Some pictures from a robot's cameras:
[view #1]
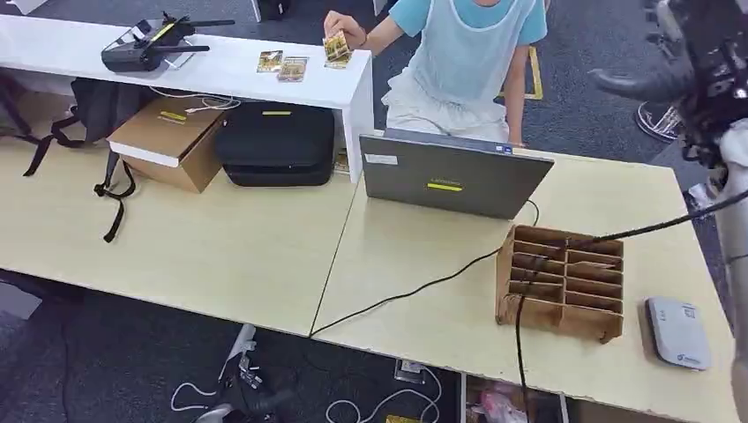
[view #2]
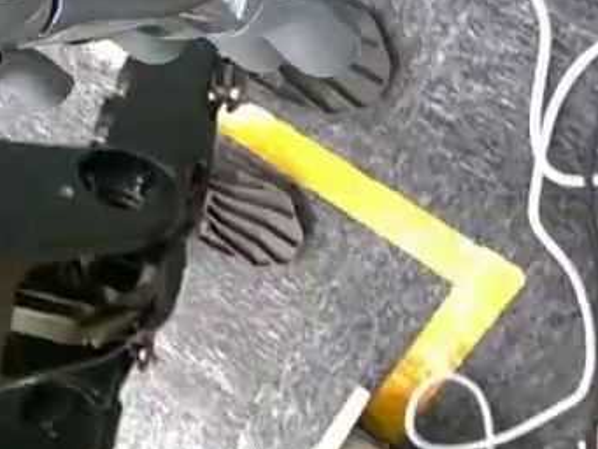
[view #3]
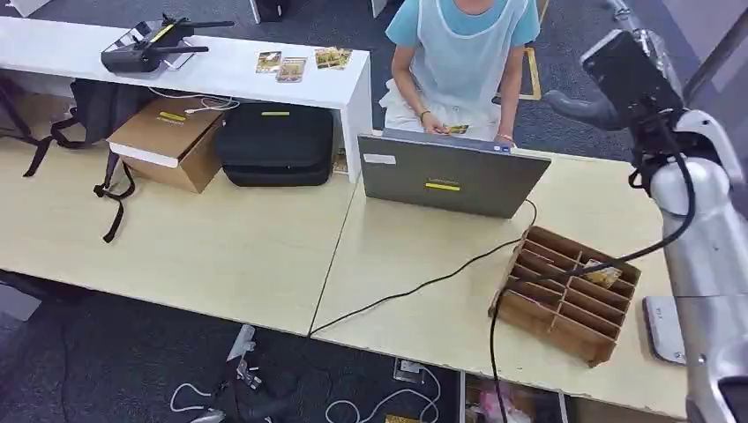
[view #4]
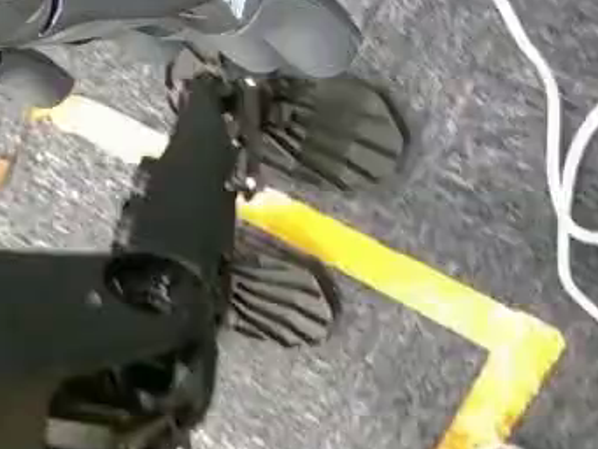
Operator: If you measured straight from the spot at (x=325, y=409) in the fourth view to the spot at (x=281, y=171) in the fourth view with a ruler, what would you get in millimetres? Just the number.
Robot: 274
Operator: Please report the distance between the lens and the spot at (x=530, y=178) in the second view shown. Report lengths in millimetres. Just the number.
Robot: 684
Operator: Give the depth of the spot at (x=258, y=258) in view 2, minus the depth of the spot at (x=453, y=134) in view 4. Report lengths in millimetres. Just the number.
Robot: 137
